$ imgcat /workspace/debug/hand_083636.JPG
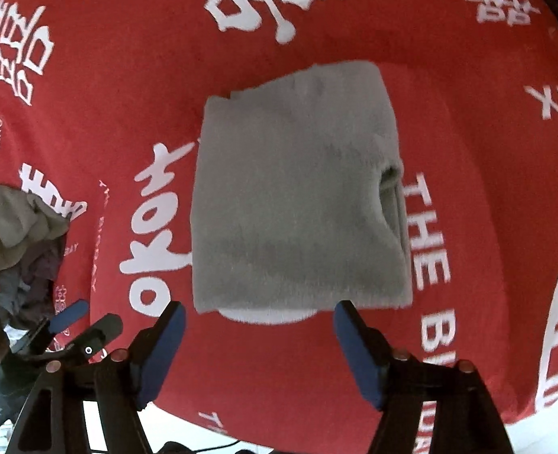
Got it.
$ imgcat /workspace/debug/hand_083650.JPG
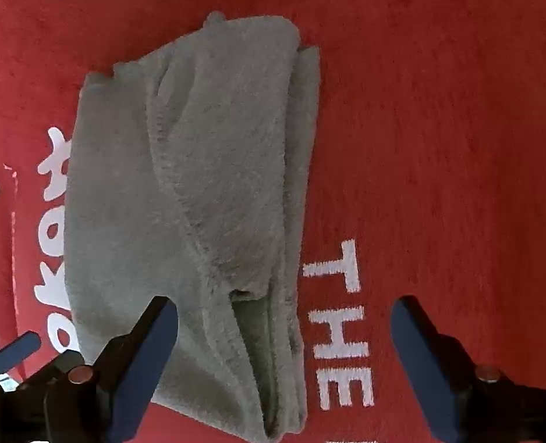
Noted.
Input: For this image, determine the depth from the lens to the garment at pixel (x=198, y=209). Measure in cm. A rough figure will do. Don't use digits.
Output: Nineteen centimetres.
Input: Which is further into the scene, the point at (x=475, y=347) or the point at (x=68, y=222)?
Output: The point at (x=68, y=222).
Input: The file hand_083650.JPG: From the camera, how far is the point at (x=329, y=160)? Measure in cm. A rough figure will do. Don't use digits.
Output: Twenty-one centimetres.
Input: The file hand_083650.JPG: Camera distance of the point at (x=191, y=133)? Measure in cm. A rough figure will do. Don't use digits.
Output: Twenty centimetres.
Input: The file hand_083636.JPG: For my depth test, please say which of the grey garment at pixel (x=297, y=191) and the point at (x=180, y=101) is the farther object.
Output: The point at (x=180, y=101).
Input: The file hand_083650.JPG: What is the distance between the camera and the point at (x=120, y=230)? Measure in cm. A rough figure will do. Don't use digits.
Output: Twenty-three centimetres.
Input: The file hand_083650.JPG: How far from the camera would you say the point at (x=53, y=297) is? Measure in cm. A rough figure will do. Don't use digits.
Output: Forty-one centimetres.
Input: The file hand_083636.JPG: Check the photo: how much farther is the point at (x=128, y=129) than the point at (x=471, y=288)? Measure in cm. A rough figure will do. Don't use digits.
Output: Twenty centimetres.
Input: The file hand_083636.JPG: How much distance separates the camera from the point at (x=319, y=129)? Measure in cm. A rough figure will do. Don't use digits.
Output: Twenty-one centimetres.
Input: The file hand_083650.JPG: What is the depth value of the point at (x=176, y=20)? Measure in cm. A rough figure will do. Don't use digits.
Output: Twenty-six centimetres.
